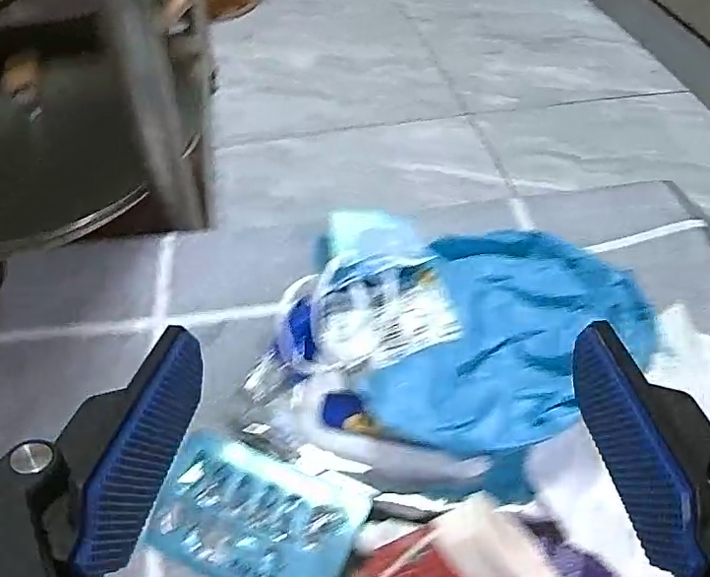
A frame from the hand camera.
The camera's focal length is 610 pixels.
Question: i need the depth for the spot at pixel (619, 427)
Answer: 90 mm

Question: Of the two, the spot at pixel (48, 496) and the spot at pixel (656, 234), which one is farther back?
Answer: the spot at pixel (656, 234)

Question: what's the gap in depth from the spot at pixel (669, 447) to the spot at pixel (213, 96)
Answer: 894 mm

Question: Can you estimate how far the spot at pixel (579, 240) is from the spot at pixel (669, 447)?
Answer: 346 mm

